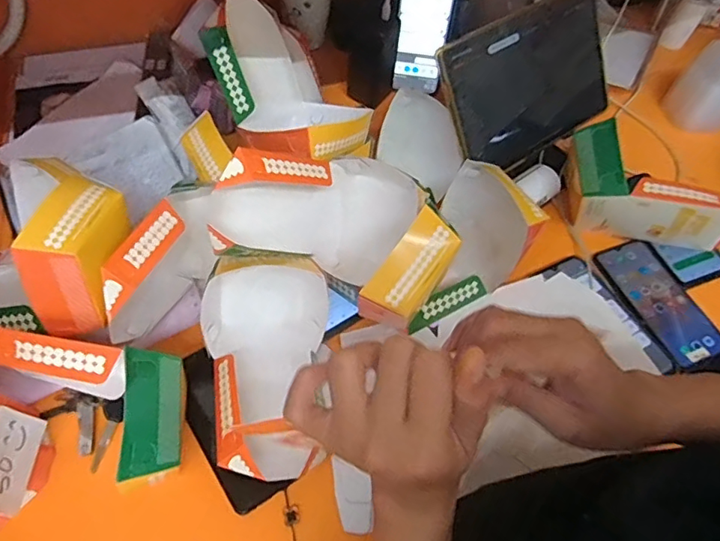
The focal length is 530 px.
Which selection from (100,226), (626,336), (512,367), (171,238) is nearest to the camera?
(512,367)

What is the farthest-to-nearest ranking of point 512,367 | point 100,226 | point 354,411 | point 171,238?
point 171,238, point 100,226, point 512,367, point 354,411

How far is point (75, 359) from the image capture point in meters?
0.444

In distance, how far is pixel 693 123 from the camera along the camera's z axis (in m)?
0.787

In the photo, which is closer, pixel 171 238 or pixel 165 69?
pixel 171 238

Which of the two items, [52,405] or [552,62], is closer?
[52,405]

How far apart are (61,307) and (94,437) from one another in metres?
0.142

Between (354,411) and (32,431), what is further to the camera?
(32,431)

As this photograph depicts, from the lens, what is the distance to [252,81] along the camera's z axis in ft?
2.064

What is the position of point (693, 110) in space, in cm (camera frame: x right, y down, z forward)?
(47.7, -22.9, 77.6)

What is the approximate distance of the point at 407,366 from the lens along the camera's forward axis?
0.227 meters

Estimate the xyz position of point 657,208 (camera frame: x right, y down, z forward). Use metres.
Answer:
(0.327, -0.069, 0.597)

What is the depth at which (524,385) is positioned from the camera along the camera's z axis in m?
0.284

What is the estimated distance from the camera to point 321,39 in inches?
32.78

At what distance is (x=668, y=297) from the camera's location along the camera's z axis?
634 millimetres

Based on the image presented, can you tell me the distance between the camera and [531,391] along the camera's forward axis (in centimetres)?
28.3

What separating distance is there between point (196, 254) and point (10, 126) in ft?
1.218

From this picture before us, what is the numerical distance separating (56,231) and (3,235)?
0.919 feet

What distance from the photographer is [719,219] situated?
58.1 cm

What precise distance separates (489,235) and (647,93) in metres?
0.421

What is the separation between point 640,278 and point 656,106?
340 millimetres

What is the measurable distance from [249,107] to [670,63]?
28.37 inches

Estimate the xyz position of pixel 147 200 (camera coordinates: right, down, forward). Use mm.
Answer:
(-273, -89, 673)
